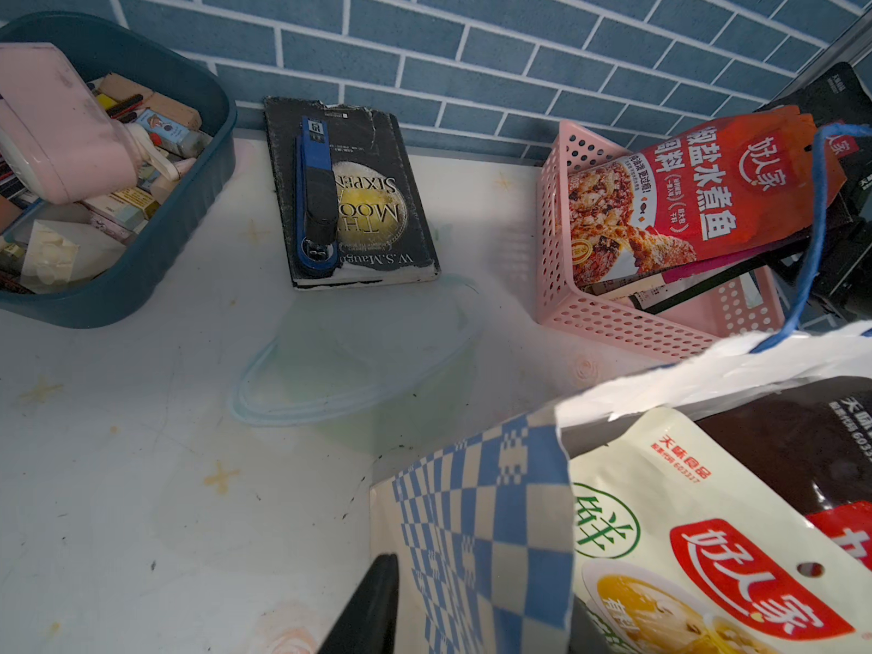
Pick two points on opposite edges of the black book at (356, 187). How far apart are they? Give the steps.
Real span ≈ 14.7 cm
Edge pixels: (278, 200), (413, 178)
Span in the image = sqrt((413 - 278)^2 + (200 - 178)^2) = 137 px
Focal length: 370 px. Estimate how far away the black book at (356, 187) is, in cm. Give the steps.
Distance from the camera = focal length * real span / span in the image = 370 * 14.7 / 137 = 39.7 cm
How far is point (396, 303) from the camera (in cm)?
38.3
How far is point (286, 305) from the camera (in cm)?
34.2
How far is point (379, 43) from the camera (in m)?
0.374
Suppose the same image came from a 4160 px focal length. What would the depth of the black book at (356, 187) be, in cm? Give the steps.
Distance from the camera = focal length * real span / span in the image = 4160 * 14.7 / 137 = 446.4 cm
